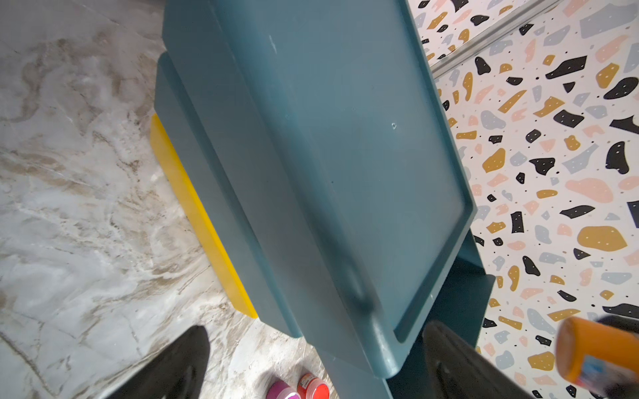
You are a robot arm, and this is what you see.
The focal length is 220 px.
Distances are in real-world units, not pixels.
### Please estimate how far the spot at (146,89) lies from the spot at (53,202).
roughly 140 mm

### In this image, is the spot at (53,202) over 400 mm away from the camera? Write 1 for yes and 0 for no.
0

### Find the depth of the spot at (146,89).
roughly 254 mm

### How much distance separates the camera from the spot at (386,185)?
roughly 134 mm

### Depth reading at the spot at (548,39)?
roughly 488 mm

